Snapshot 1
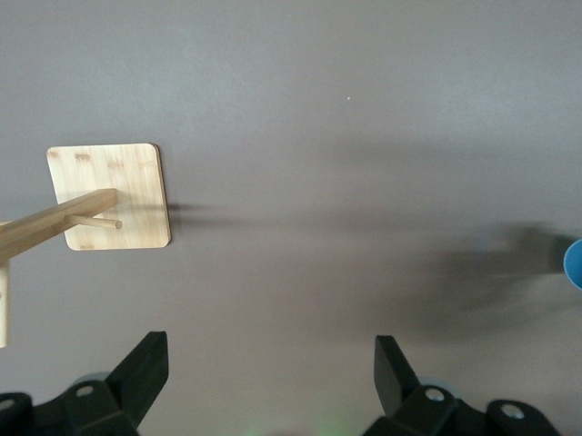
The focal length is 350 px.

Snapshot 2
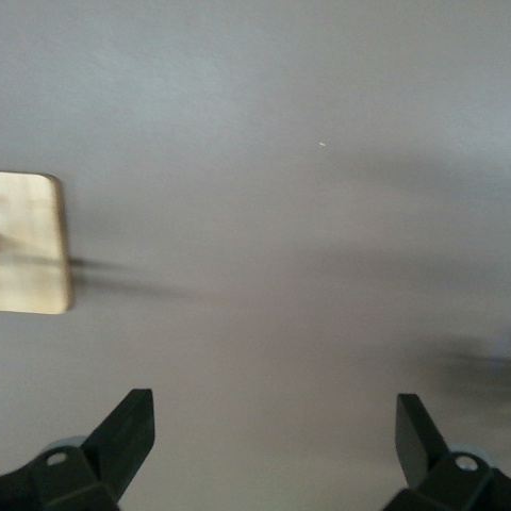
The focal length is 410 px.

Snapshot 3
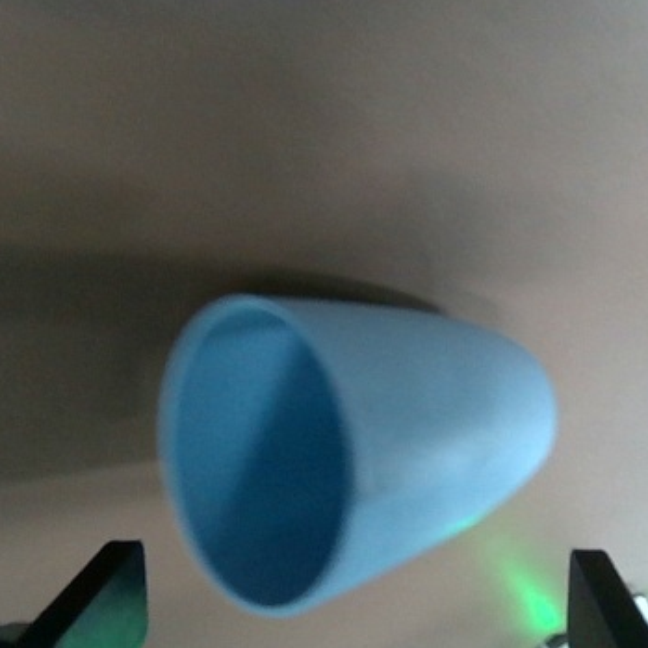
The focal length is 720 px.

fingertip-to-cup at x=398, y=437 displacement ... Right by 0.9 cm; up by 3.5 cm; forward by 0.2 cm
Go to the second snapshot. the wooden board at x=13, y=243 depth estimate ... 44.8 cm
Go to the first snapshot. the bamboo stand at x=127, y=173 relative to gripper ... Left by 23.4 cm; up by 10.3 cm; forward by 36.1 cm
